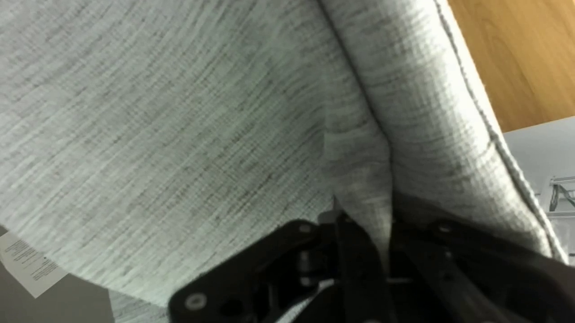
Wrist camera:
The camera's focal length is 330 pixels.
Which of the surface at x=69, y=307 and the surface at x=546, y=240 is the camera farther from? The surface at x=69, y=307, I'd say.
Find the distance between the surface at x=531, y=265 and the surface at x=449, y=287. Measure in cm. Best guess: 3.5 cm.
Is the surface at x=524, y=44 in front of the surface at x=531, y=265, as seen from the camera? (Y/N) N.
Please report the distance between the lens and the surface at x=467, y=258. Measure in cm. It's about 11.0 cm away.
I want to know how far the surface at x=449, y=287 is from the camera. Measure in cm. Estimated at 8.4 cm.
